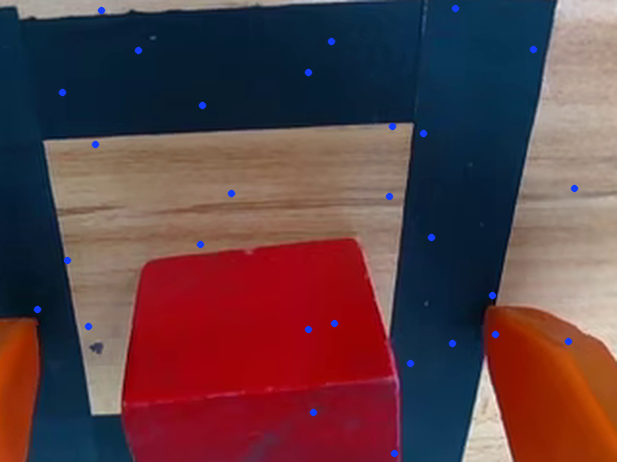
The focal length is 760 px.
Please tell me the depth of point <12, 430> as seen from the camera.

11.1 cm

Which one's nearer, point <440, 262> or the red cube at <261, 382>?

the red cube at <261, 382>

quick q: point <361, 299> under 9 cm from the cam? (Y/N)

N

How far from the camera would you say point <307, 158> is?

13.2 cm

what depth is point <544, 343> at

12.1 cm

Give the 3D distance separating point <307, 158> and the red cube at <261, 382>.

4.2 cm

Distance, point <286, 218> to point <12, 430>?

5.9 cm

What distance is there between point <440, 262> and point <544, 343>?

2.9 cm

